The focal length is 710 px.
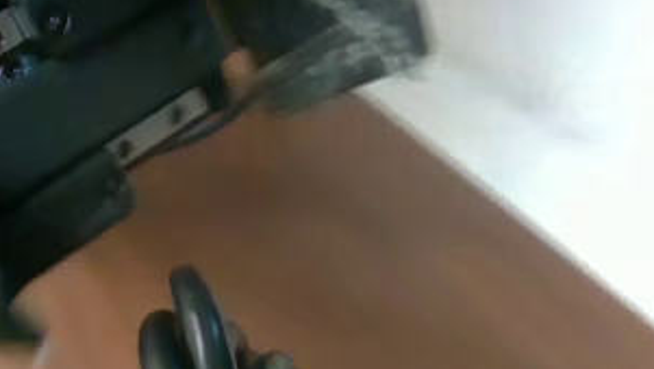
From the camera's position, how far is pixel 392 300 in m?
0.695

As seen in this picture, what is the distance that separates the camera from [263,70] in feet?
0.663

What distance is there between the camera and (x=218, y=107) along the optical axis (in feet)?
0.734

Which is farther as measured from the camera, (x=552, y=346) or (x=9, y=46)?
(x=552, y=346)

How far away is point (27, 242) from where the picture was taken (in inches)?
7.13

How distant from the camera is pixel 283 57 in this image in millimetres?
192

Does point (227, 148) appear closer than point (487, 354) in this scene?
No

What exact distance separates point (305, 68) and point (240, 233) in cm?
57.8

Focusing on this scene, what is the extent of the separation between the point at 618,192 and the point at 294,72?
61.2 centimetres

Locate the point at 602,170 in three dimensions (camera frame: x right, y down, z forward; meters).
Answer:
(0.269, -0.012, 0.739)

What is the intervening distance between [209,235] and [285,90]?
0.560 metres

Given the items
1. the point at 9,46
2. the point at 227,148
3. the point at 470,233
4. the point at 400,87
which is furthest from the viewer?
the point at 400,87

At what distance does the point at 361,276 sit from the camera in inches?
28.23

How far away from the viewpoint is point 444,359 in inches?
25.19

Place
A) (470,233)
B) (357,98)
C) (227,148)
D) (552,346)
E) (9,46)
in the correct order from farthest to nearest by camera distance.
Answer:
(357,98), (227,148), (470,233), (552,346), (9,46)

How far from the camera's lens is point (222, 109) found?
225mm

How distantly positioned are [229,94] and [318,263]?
1.686 feet

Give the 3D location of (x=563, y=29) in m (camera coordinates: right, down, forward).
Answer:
(0.232, -0.153, 0.749)

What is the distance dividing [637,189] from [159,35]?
2.003 ft

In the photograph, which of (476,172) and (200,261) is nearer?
(200,261)

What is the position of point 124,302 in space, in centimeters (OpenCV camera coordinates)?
(-19.0, 11.1, 63.9)

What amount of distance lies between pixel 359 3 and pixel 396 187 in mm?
712

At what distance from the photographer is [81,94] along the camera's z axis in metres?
0.192
